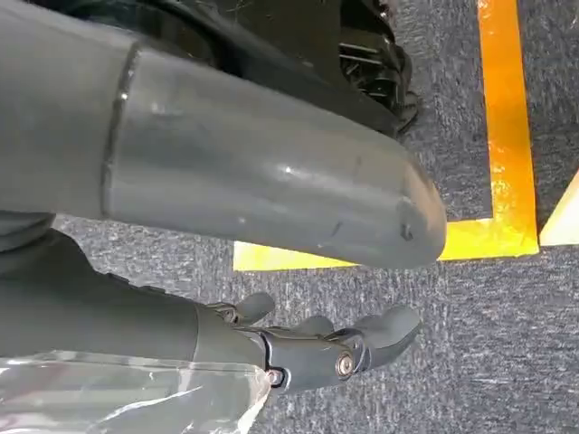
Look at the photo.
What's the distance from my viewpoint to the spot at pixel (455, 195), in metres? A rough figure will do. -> 0.66 m.
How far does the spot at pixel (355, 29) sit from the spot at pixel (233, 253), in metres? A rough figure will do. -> 0.62 m.
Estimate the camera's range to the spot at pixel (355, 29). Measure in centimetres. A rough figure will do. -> 27 cm.
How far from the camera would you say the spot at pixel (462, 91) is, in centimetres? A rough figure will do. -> 71 cm.
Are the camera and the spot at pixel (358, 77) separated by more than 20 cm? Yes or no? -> Yes.
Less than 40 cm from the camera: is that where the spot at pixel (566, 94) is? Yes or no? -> No.
